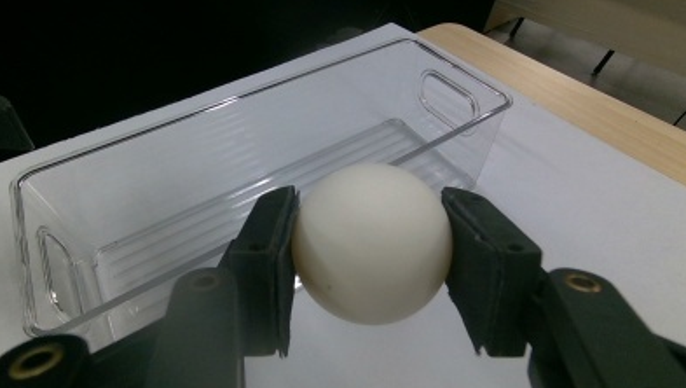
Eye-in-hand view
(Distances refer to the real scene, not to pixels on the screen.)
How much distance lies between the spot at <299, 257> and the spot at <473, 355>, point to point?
0.154 meters
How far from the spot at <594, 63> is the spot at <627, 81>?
0.151 meters
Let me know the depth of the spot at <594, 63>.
1.653 meters
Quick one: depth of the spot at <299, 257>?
0.085 meters
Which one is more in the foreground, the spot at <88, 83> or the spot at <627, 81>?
The spot at <88, 83>
